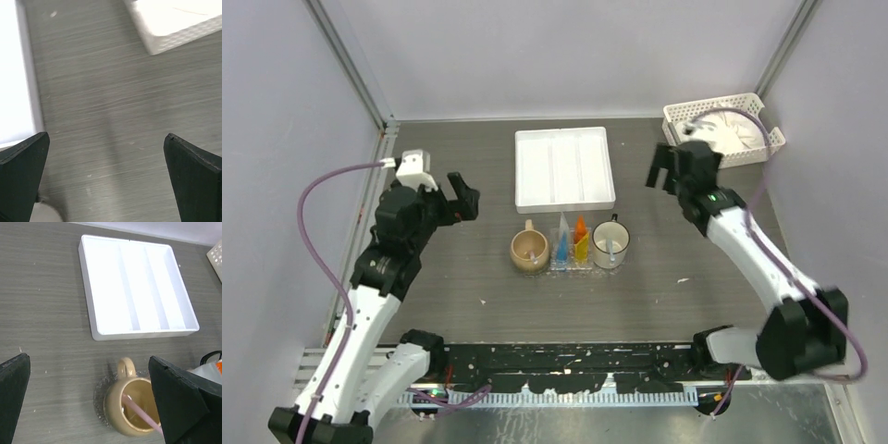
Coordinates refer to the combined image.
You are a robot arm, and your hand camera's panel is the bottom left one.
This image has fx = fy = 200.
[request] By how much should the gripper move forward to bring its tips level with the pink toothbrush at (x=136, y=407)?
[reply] 45 millimeters
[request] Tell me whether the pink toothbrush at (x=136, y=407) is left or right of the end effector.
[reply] right
